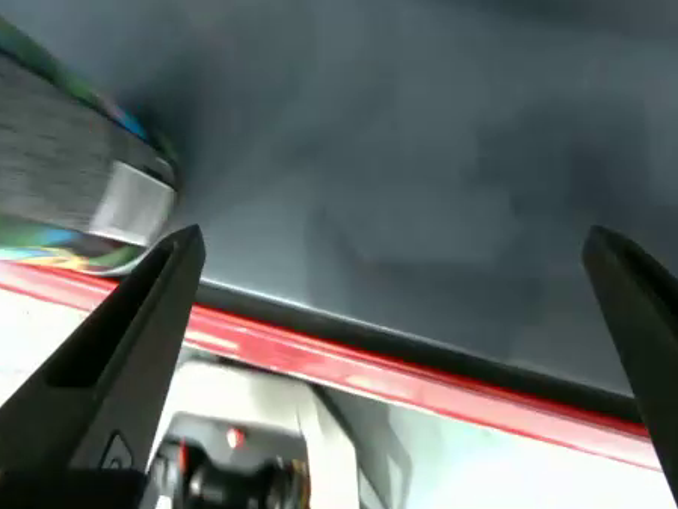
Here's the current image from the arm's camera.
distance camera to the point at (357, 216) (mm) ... 196
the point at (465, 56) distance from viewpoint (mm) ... 201
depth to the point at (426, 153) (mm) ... 197
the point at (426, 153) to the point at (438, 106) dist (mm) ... 20
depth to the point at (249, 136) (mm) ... 206
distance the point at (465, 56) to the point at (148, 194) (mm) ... 137
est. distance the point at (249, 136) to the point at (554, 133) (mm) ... 123
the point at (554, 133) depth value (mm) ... 193
